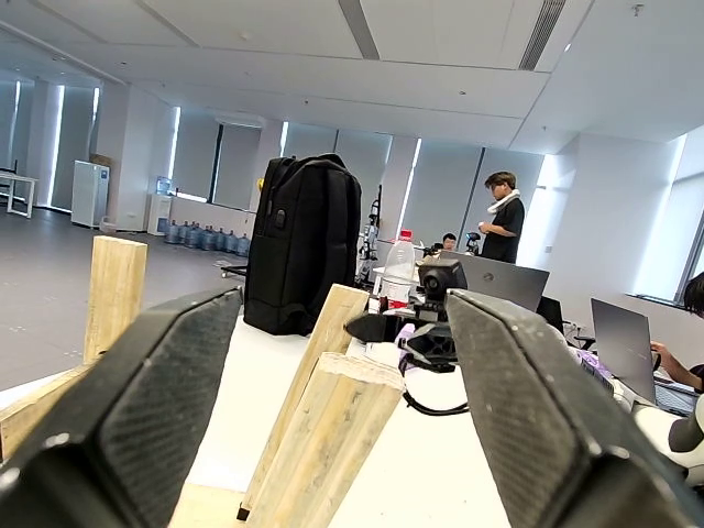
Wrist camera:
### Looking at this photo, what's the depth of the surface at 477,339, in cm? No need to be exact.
8 cm

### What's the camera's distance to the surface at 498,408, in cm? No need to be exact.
7 cm

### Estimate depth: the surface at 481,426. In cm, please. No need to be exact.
8 cm

